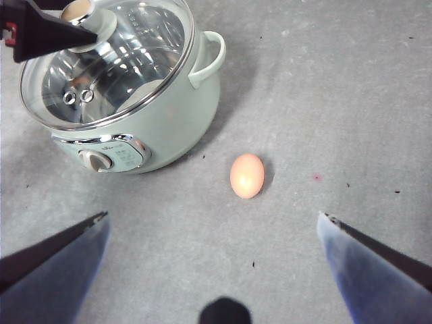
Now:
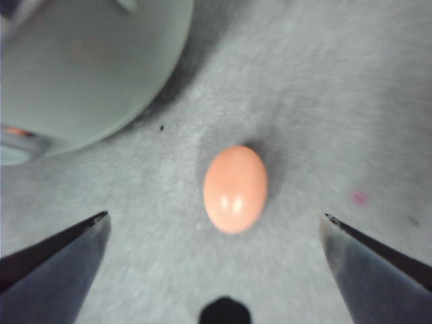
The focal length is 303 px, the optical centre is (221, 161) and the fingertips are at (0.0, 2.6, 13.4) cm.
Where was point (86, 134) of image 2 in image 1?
[168, 152]
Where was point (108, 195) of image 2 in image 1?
[174, 196]
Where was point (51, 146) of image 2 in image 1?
[151, 157]
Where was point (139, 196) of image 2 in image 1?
[192, 193]
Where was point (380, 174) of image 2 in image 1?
[326, 164]
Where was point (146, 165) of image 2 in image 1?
[195, 177]
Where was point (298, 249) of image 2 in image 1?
[286, 207]
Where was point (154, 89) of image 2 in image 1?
[201, 133]
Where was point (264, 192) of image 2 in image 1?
[263, 177]
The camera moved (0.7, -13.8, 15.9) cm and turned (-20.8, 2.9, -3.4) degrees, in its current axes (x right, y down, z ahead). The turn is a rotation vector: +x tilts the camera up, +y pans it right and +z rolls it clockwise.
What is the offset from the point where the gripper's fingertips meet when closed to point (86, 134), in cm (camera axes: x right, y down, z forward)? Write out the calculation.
Match in image 1: (168, 152)
Lens distortion: small
Without the rotation = (168, 152) rotated by (20.8, -2.9, 3.4) degrees = (151, 31)
Parallax in y = 31 - 134 = -103 px
Pixels from centre = 31 - 161 = -130 px
Depth = (focal length × move down - pixels from centre × move ahead) / parallax = (303 × (-13.8) - (-130) × 15.9) / (-103) = (-4181.4 - (-2067)) / (-103) = -2114.4 / (-103) = 20.5 cm
Right of the camera = (x - centre x) × depth / focal length = (86 - 221) × 20.5 / 303 = -9.1 cm
Down from the camera = (y - centre y) × depth / focal length = (134 - 161) × 20.5 / 303 = -1.8 cm
From the fingertips = (right, down, depth) - fingertips = (-9.1, -1.8, 20.5) - (0.0, 2.6, 13.4) = (-9.1, -4.4, 7.1) cm
Between the fingers? no
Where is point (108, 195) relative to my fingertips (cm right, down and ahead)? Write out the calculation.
Match in image 1: (174, 196)
Lens distortion: small
Without the rotation = (174, 196) rotated by (20.8, -2.9, 3.4) degrees = (158, 81)
Parallax in y = 81 - 195 = -114 px
Pixels from centre = 81 - 161 = -80 px
Depth = (focal length × move down - pixels from centre × move ahead) / parallax = (303 × (-13.8) - (-80) × 15.9) / (-114) = (-4181.4 - (-1272)) / (-114) = -2909.4 / (-114) = 25.5 cm
Right of the camera = (x - centre x) × depth / focal length = (108 - 221) × 25.5 / 303 = -9.5 cm
Down from the camera = (y - centre y) × depth / focal length = (195 - 161) × 25.5 / 303 = 2.9 cm
From the fingertips = (right, down, depth) - fingertips = (-9.5, 2.9, 25.5) - (0.0, 2.6, 13.4) = (-9.5, 0.3, 12.1) cm
Between the fingers? no
